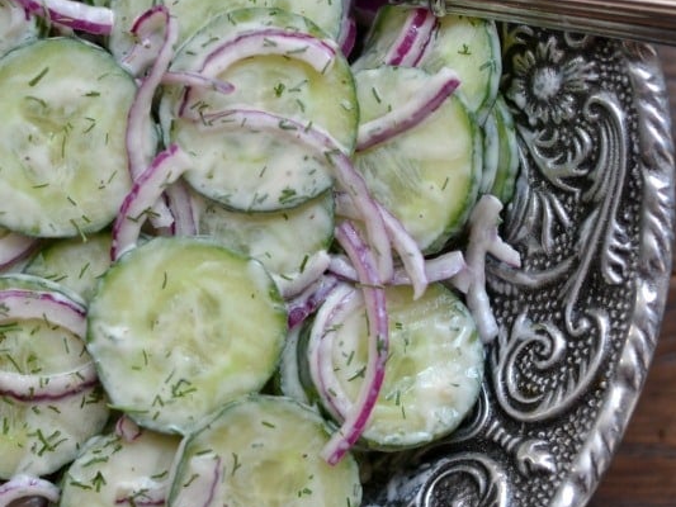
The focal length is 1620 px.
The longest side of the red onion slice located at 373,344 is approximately 55 mm.
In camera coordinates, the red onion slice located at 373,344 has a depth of 382 mm.
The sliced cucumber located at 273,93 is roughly 47 mm across.
